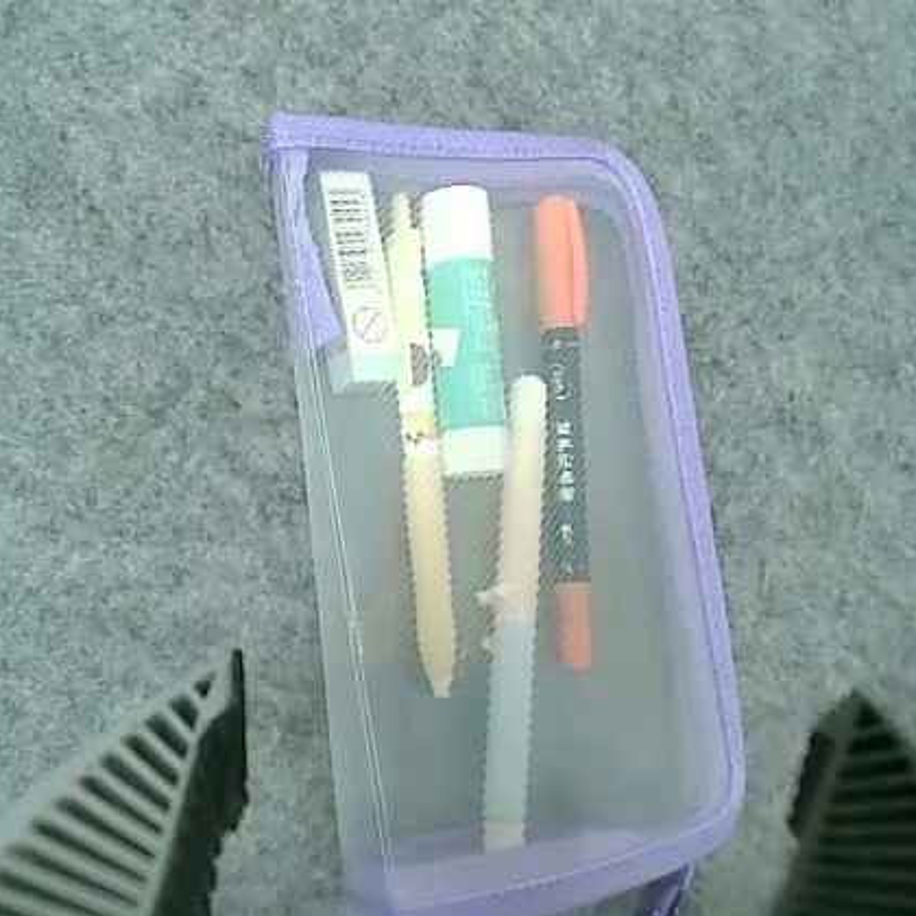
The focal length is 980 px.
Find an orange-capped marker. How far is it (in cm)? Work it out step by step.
Location: (559, 240)
Opposite edges: (560, 197), (566, 666)
Size in the image = sqrt((566 - 560)^2 + (666 - 197)^2) = 469 px
Real size ≈ 14.3 cm
Distance from the camera = focal length * real size / size in the image = 980 * 14.3 / 469 = 29.9 cm
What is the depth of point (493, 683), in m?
0.286
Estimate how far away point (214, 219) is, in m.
0.274
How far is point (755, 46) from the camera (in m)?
0.328
